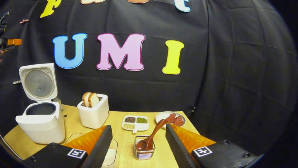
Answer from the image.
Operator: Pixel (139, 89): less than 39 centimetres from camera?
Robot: Nope
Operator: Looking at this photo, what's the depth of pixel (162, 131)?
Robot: 57.8 centimetres
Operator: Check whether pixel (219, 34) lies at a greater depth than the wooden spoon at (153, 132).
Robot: Yep
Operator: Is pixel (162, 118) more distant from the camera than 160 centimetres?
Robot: Nope
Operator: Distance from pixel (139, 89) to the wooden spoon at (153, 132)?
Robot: 49.9 centimetres
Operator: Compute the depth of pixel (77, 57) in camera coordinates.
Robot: 69.0 centimetres
